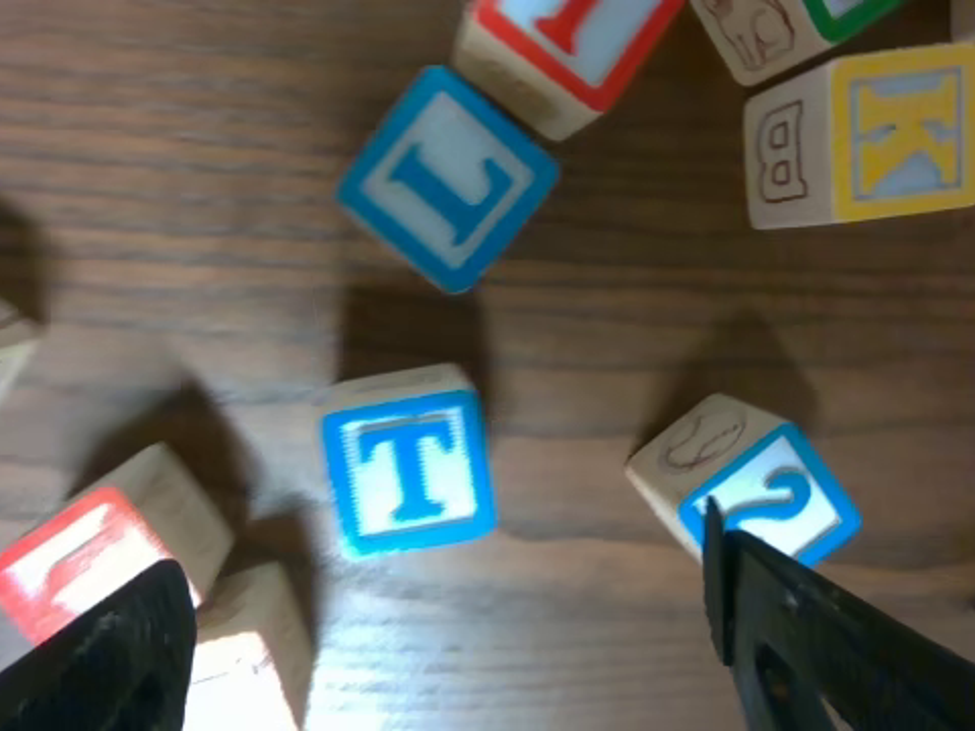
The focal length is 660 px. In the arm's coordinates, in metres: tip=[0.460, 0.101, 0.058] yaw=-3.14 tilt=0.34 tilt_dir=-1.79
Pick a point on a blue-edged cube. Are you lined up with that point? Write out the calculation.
Blue-edged cube: pixel (403, 417)
Going straight down, the gripper lands at: (420, 525)
Offset right in the image: about -0.004 m
Offset up in the image: about 0.021 m
Image right, in the arm's axes = (cos(yaw), sin(yaw)) = (cos(-3.14), sin(-3.14)) = (-1.000, -0.002)
Image up, in the arm's axes = (-sin(yaw), cos(yaw)) = (0.002, -1.000)
Move = offset right * image right + offset up * image up = -0.004 * (-1.000, -0.002) + 0.021 * (0.002, -1.000) = (0.004, -0.021) m
New position = tip + move = (0.460, 0.101) + (0.004, -0.021) = (0.464, 0.080) m
Distance to move = sqrt(0.004^2 + (-0.021)^2) = 0.021 m
Lined up (within 0.02 m)? 0.021 >= 0.02, so no
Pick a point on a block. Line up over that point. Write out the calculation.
Block: pixel (451, 175)
Going straight down, the gripper lands at: (420, 525)
Offset right in the image: about 0.005 m
Offset up in the image: about 0.066 m
Image right, in the arm's axes = (cos(yaw), sin(yaw)) = (cos(-3.14), sin(-3.14)) = (-1.000, -0.002)
Image up, in the arm's axes = (-sin(yaw), cos(yaw)) = (0.002, -1.000)
Move = offset right * image right + offset up * image up = 0.005 * (-1.000, -0.002) + 0.066 * (0.002, -1.000) = (-0.005, -0.066) m
New position = tip + move = (0.460, 0.101) + (-0.005, -0.066) = (0.455, 0.035) m
Distance to move = sqrt((-0.005)^2 + (-0.066)^2) = 0.066 m
Lined up before the move (within 0.02 m)? 0.066 >= 0.02, so no
